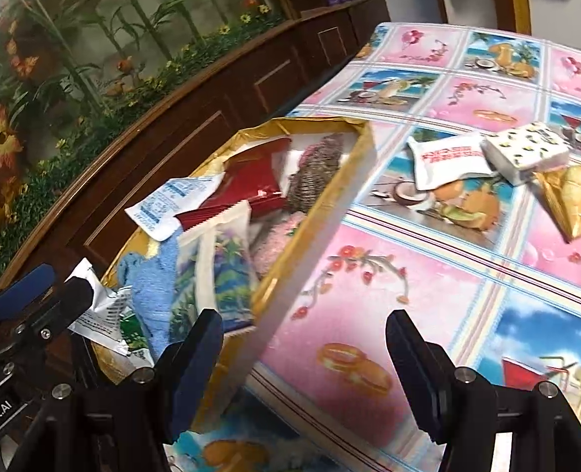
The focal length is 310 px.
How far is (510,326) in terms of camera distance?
0.147 metres

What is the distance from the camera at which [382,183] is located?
26.6 cm

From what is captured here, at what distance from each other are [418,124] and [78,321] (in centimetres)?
38.9

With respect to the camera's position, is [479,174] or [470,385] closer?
[470,385]

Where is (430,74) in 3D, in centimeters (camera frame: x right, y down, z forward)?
(19.9, -23.4, 36.3)

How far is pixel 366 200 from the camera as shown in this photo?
0.850ft

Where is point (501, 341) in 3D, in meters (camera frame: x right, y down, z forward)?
(0.126, 0.064, 0.144)

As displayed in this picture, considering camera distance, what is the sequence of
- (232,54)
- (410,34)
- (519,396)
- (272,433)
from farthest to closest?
(232,54) → (410,34) → (272,433) → (519,396)

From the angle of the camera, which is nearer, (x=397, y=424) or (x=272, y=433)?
(x=397, y=424)

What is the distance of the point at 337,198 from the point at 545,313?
173 mm

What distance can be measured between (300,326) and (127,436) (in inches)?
6.38

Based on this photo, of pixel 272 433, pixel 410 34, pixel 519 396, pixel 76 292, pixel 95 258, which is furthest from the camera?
pixel 95 258

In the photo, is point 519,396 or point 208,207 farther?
point 208,207

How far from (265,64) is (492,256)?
46.99 inches

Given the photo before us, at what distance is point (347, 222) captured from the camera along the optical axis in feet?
0.825

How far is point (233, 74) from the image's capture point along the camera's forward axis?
102.6 cm

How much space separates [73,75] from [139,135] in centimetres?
32.8

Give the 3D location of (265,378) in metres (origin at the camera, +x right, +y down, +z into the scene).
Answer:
(-0.017, 0.095, 0.190)

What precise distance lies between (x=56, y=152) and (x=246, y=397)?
980 millimetres

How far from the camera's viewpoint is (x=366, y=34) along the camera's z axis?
4.131 ft

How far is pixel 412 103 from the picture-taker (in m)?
0.330

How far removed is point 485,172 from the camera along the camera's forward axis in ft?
0.712

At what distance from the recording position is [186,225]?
22.6 centimetres
